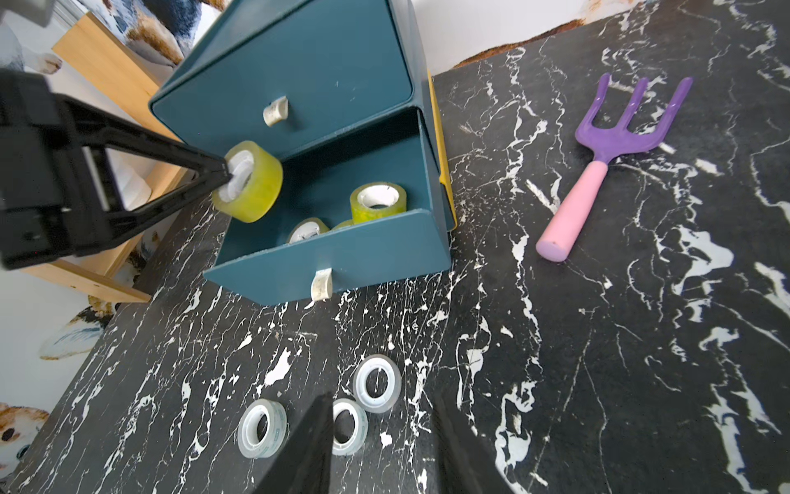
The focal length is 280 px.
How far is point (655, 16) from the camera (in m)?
0.34
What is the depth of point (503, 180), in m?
0.32
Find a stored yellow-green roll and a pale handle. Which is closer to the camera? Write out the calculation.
Stored yellow-green roll: pixel (245, 198), depth ≈ 19.6 cm
Pale handle: pixel (558, 239), depth ≈ 23.5 cm
Compare the depths: 19.6 < 23.5
Closer to the camera: stored yellow-green roll
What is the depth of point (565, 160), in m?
0.30
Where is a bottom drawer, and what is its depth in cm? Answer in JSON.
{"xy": [396, 248], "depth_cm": 18.2}
